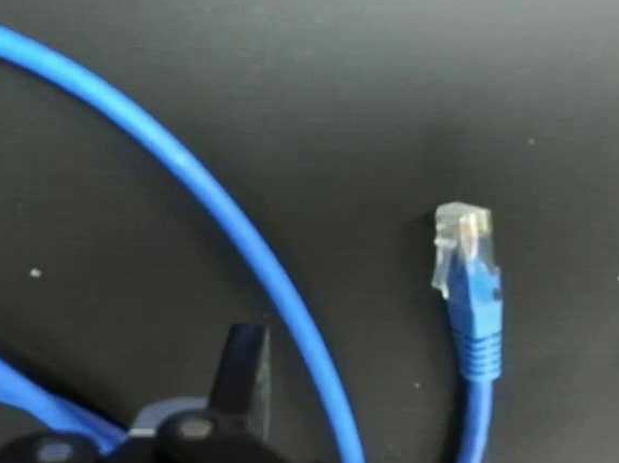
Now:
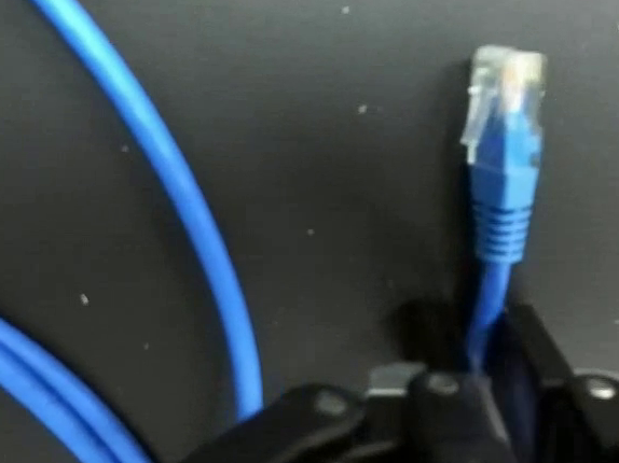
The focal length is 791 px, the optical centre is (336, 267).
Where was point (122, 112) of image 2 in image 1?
[268, 291]
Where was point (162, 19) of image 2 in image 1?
[304, 217]
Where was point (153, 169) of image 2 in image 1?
[288, 333]
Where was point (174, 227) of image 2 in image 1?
[302, 379]
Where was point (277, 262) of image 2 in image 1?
[388, 409]
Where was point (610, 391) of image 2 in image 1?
on the gripper
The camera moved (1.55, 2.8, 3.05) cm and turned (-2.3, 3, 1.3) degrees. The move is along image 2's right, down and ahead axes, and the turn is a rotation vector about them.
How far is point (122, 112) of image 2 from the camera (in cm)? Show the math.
Same point in image 1: (268, 291)
Lens distortion: small
Without the rotation = (268, 291) rotated by (2.3, -3, -1.3) degrees = (226, 261)
Disparity in y = 261 - 112 = 149 px
Pixels from centre = 261 - 267 = -6 px
Depth = (focal length * move down - pixels from centre * move ahead) / disparity = (791 * 2.8 - (-6) * 3.05) / 149 = (2214.8 - (-18.3)) / 149 = 2233.1 / 149 = 15.0 cm
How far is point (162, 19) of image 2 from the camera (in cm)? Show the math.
Same point in image 1: (304, 217)
Lens distortion: small
Without the rotation = (304, 217) rotated by (2.3, -3, -1.3) degrees = (261, 186)
Disparity in y = 186 - 19 = 167 px
Pixels from centre = 186 - 267 = -81 px
Depth = (focal length * move down - pixels from centre * move ahead) / disparity = (791 * 2.8 - (-81) * 3.05) / 167 = (2214.8 - (-247.05)) / 167 = 2461.85 / 167 = 14.7 cm
